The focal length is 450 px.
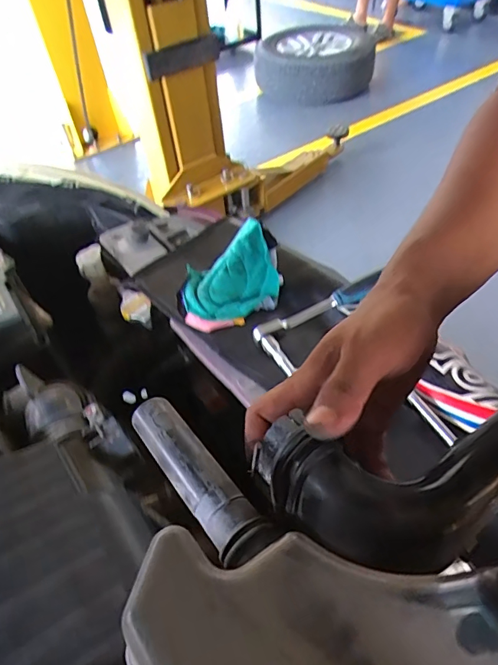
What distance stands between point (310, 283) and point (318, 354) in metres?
0.336

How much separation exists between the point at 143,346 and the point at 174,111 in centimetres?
122.2

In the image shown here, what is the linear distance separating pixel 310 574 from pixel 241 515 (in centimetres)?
6.0

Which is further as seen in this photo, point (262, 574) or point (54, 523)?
point (54, 523)

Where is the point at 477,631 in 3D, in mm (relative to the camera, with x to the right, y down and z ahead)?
(80, 104, 158)

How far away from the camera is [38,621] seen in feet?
0.938

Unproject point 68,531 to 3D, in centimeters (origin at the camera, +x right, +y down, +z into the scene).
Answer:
(-13.2, 14.6, 33.1)

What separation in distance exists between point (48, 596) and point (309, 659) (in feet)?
0.691

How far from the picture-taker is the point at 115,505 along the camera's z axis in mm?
364

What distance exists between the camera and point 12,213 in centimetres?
73.5

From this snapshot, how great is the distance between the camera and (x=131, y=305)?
60.9 cm

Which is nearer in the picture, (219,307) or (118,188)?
(219,307)

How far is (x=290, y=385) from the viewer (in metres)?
0.288

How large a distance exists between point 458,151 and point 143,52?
55.07 inches

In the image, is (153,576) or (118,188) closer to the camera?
(153,576)

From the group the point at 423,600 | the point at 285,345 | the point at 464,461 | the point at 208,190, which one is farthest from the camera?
the point at 208,190

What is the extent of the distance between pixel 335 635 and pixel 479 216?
0.278 m

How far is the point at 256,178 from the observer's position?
6.130ft

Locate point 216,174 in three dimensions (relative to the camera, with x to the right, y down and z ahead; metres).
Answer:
(-0.142, -0.682, 1.954)

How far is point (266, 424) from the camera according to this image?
290mm

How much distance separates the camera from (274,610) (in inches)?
6.94

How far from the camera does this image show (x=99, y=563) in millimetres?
322

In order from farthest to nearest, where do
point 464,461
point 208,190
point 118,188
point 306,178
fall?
1. point 306,178
2. point 208,190
3. point 118,188
4. point 464,461
